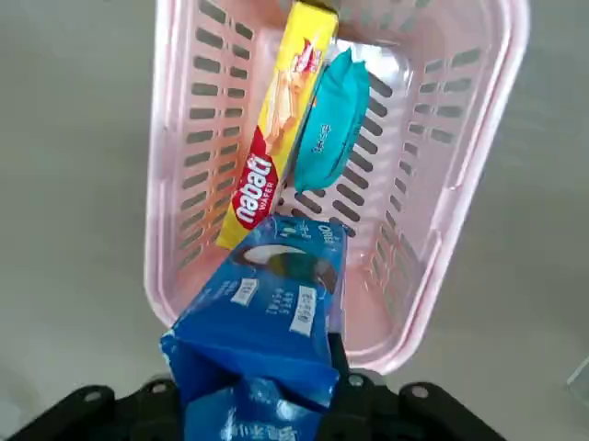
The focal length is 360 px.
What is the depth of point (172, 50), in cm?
20.6
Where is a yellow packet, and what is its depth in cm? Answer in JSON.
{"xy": [311, 27], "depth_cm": 24.1}
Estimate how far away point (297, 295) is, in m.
0.148
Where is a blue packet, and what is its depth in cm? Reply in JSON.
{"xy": [256, 321], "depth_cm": 12.8}
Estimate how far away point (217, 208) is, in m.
0.335
